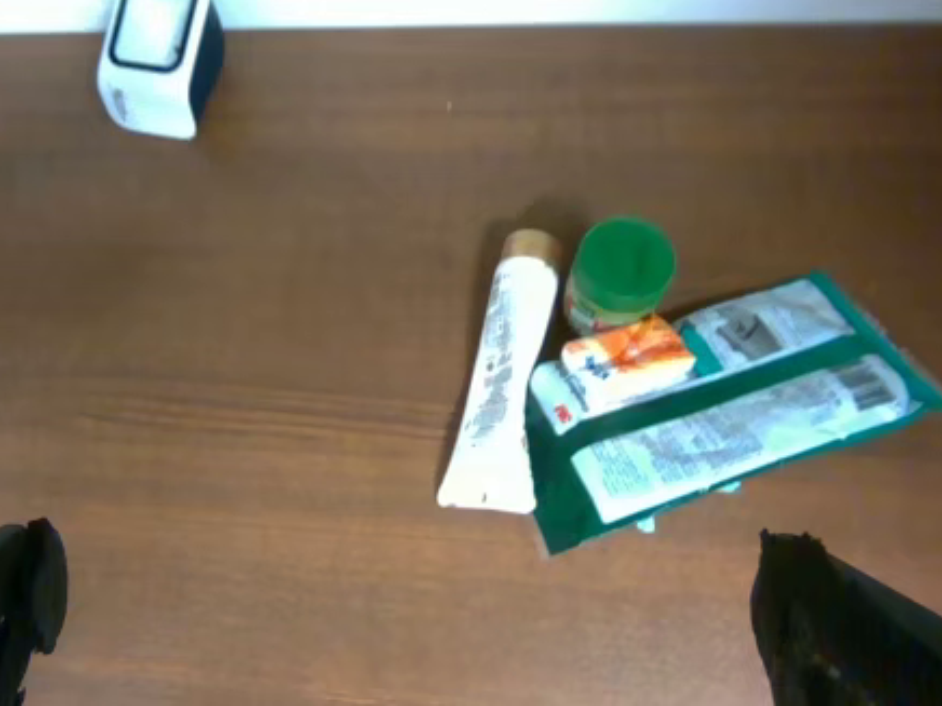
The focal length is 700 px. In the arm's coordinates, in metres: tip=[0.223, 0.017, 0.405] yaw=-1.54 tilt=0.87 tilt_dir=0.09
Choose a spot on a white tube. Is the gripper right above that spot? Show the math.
White tube: pixel (489, 482)
Spot straight below the gripper: (429, 631)
Gap right in the image ≈ 0.042 m
Gap up in the image ≈ 0.092 m
Image right, in the arm's axes = (cos(yaw), sin(yaw)) = (cos(-1.54), sin(-1.54)) = (0.031, -1.000)
Image up, in the arm's axes = (-sin(yaw), cos(yaw)) = (1.000, 0.031)
Move = gap right · image right + gap up · image up = 0.042 · (0.031, -1.000) + 0.092 · (1.000, 0.031) = (0.093, -0.039) m
New position = tip + move = (0.223, 0.017) + (0.093, -0.039) = (0.316, -0.022) m
Distance to move = √(0.093² + (-0.039)²) = 0.101 m
Lined up (within 0.02 m)? 0.101 ≥ 0.02, so no
